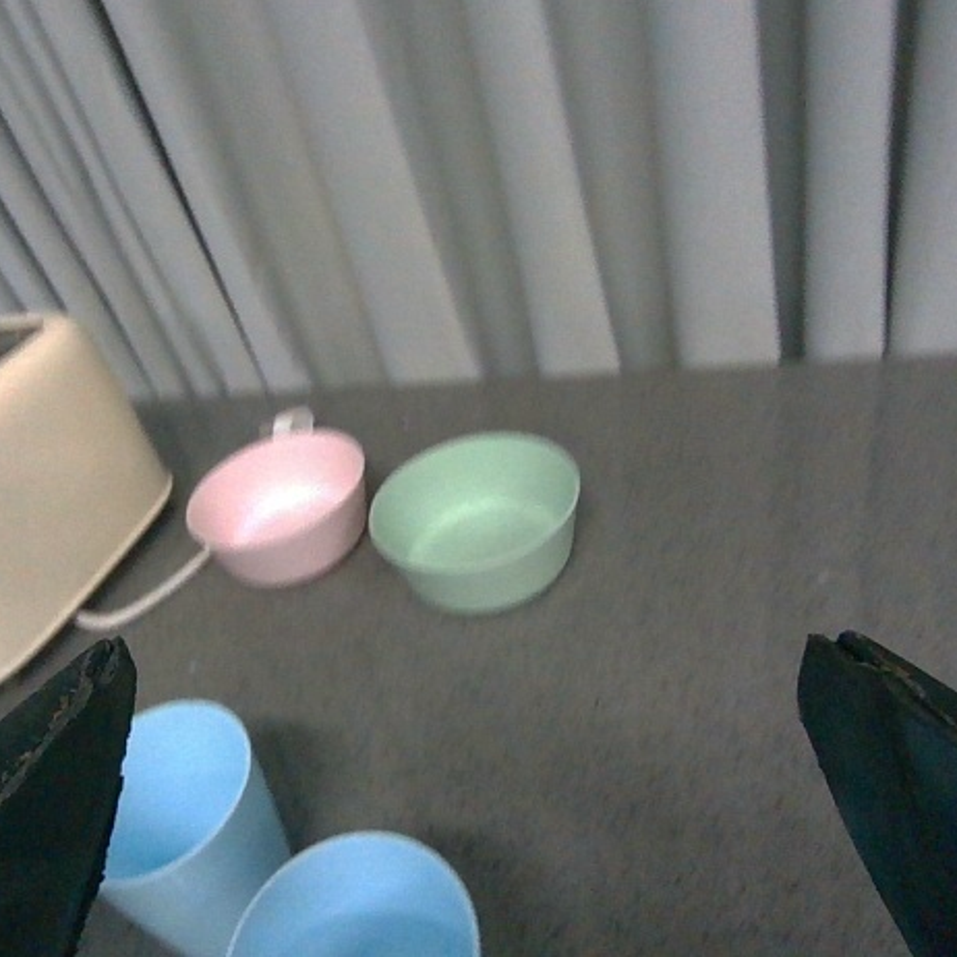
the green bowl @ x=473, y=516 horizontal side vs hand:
Right.
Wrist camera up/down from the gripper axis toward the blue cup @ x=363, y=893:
Down.
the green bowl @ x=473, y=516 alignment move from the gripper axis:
Right: 50 millimetres and down: 211 millimetres.
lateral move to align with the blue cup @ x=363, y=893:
Left: 13 millimetres.
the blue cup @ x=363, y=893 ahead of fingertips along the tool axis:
90 millimetres.
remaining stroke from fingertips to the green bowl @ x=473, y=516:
352 millimetres.
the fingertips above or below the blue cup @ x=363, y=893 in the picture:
Above.
